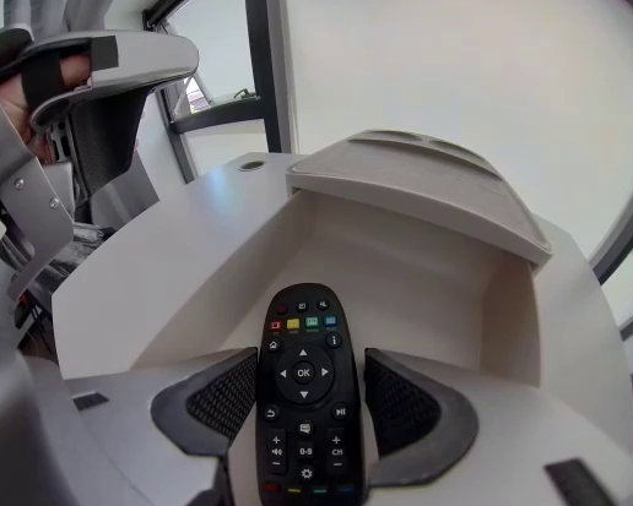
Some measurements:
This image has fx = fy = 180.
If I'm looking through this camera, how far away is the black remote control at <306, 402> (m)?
0.083
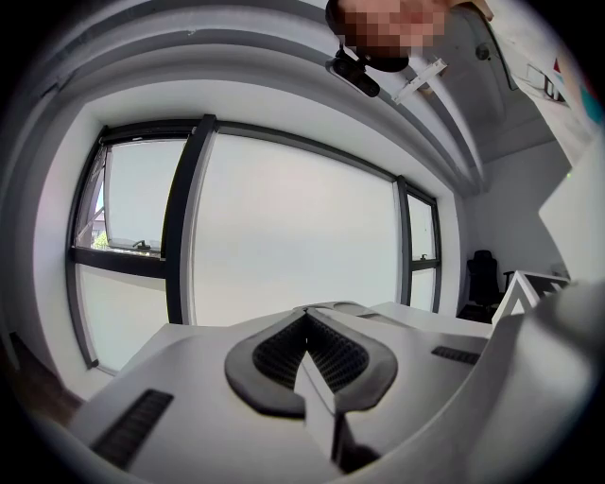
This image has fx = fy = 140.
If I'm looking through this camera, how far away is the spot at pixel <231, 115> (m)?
0.640
